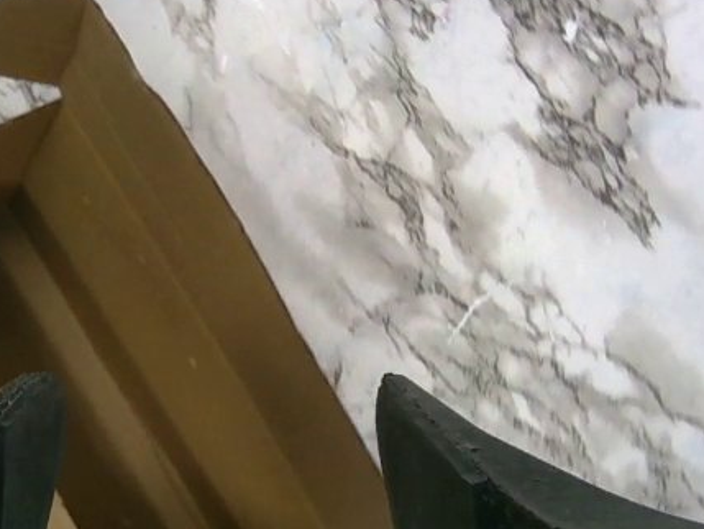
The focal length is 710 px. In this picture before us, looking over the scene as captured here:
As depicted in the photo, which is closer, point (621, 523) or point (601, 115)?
point (621, 523)

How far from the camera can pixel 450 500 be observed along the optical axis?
97mm

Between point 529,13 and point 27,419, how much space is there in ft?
0.853

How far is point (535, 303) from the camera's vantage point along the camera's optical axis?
0.304 metres

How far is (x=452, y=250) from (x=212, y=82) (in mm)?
122

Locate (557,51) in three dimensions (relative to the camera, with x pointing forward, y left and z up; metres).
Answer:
(0.305, -0.080, 0.085)

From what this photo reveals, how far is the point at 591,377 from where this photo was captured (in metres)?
0.305

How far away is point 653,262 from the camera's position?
0.307m

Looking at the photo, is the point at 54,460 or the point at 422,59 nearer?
the point at 54,460

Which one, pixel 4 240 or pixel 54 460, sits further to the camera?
pixel 4 240

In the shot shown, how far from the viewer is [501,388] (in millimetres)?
304

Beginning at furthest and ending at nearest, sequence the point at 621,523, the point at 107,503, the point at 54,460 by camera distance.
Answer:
the point at 107,503, the point at 54,460, the point at 621,523

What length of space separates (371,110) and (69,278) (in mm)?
144

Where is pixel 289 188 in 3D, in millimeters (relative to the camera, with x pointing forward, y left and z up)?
(299, 27, 32)

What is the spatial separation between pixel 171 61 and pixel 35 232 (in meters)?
0.093

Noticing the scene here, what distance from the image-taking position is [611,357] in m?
0.306

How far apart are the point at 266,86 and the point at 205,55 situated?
0.029 meters

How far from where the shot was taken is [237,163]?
29.8 centimetres

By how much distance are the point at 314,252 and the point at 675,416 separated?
0.160 metres

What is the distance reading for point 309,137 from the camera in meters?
0.300

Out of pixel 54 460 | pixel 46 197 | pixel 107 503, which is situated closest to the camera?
pixel 54 460

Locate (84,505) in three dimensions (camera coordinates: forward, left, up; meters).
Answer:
(0.291, 0.116, -0.105)

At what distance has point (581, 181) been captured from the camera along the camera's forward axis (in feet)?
1.001
